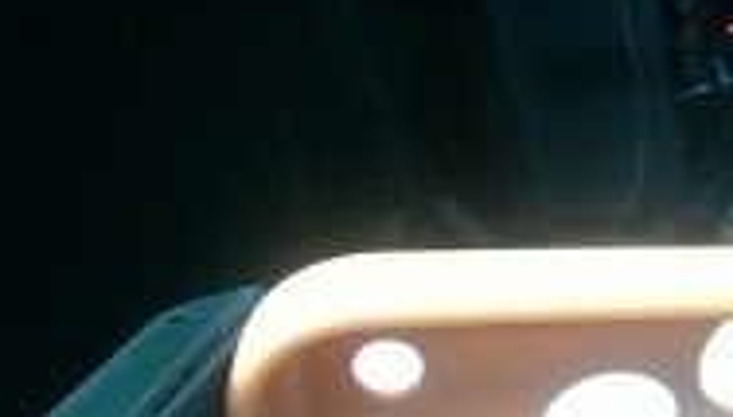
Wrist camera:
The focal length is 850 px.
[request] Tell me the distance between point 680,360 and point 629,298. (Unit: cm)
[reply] ~1.2 cm
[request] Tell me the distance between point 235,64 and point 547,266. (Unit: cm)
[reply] ~140.6 cm
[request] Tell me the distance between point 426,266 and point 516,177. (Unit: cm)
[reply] ~160.2 cm
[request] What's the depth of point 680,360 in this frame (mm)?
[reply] ~79 mm
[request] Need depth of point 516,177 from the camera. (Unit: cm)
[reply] ~165.3 cm
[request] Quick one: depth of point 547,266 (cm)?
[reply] ~7.7 cm
